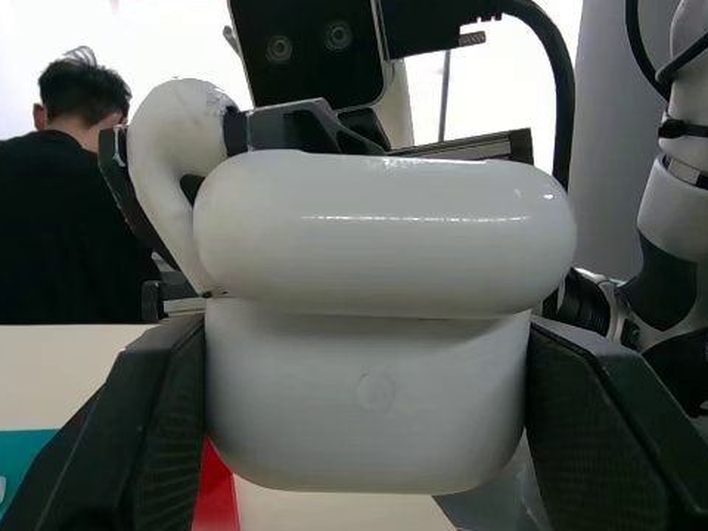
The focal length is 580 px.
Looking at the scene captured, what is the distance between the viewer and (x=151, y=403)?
0.217 feet

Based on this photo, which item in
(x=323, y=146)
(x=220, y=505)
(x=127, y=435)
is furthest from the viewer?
(x=220, y=505)

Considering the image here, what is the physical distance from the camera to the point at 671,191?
29.1cm

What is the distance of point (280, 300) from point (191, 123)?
0.105 ft

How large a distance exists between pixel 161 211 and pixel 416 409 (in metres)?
0.049

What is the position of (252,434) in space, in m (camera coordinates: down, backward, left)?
(0.025, -0.082, 0.015)

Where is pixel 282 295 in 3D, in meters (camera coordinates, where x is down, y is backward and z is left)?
(0.004, -0.076, 0.010)

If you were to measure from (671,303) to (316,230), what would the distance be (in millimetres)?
289

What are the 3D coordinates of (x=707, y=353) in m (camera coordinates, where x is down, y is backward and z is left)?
(0.045, -0.303, -0.182)

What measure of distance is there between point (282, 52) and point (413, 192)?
10.6 centimetres

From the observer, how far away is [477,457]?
83mm

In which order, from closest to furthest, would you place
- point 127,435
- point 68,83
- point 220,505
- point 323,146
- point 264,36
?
1. point 127,435
2. point 323,146
3. point 264,36
4. point 220,505
5. point 68,83

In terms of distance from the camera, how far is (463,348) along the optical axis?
83mm

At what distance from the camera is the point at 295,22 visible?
161 millimetres

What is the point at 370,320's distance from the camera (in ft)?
0.272

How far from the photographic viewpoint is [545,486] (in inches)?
3.23

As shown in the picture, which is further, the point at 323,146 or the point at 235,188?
the point at 323,146

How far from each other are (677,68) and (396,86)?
0.176m

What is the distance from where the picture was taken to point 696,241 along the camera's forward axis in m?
0.288

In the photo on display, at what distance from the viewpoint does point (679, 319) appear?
308mm

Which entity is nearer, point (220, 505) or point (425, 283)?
point (425, 283)

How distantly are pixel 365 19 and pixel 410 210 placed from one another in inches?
4.12

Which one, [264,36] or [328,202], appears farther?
[264,36]
